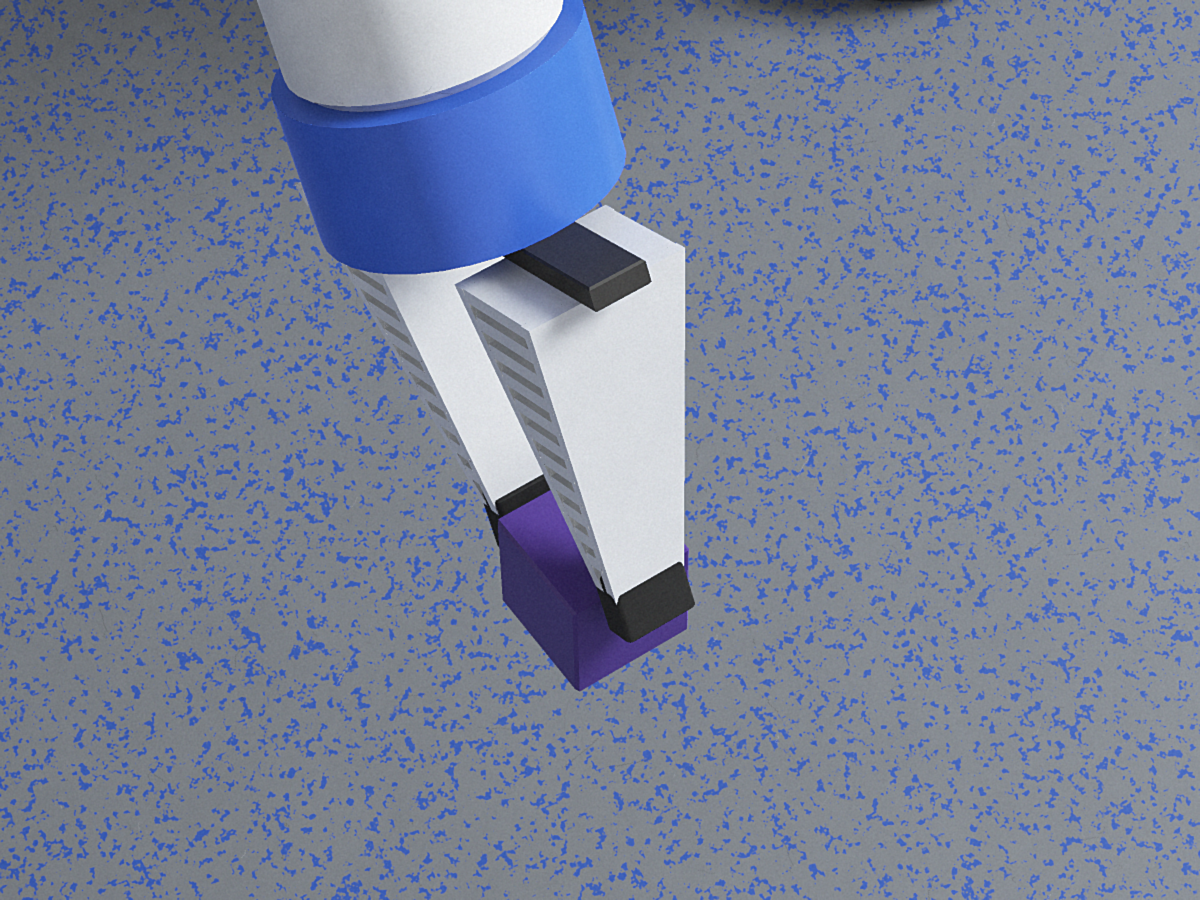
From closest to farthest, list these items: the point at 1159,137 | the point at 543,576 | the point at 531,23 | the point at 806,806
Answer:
the point at 531,23, the point at 543,576, the point at 806,806, the point at 1159,137

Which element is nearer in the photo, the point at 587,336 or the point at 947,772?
the point at 587,336

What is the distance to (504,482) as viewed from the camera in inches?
30.47

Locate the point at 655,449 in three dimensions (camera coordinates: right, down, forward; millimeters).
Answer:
(12, 0, 711)

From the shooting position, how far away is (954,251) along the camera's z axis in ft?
3.357

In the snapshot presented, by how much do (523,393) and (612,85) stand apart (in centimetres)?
36.7

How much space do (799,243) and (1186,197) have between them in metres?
0.124

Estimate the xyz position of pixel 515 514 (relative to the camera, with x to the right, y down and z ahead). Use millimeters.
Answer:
(-20, 15, 758)

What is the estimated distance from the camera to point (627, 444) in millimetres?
705

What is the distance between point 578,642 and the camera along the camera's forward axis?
2.463 feet

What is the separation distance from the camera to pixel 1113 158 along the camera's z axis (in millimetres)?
1035

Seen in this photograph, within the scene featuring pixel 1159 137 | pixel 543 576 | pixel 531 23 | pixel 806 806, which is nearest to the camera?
pixel 531 23

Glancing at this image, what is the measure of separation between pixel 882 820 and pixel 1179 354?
17.7 centimetres

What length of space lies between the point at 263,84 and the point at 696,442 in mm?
187

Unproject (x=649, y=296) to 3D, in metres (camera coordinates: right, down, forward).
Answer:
(0.010, -0.032, 0.682)

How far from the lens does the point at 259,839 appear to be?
95.5 centimetres

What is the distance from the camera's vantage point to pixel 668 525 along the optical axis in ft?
2.391

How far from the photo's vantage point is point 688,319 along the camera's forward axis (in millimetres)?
1016

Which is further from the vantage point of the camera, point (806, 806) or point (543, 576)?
point (806, 806)

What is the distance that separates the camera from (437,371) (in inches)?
29.67

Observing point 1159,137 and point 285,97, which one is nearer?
point 285,97

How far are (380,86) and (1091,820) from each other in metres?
0.388
